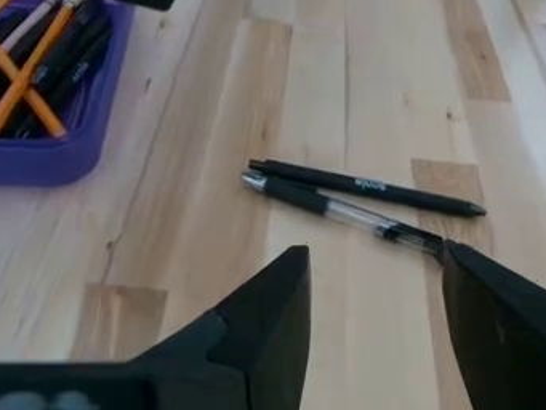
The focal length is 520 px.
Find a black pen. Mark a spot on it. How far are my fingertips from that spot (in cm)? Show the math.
Where the fingertips would meet: pixel (383, 269), depth: about 11.0 cm
Black pen: pixel (369, 188), depth: about 31.1 cm
Forward = object depth - fingertip depth = 31.1 - 11.0 = 20.1 cm
Right of the fingertips: about 1.0 cm
Down from the fingertips: about -1.3 cm
Total distance = sqrt(forward^2 + right^2 + down^2) = sqrt(20.1^2 + 1.0^2 + (-1.3)^2) = 20.2 cm
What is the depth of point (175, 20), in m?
0.412
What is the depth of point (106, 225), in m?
0.273
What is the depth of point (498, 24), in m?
0.489
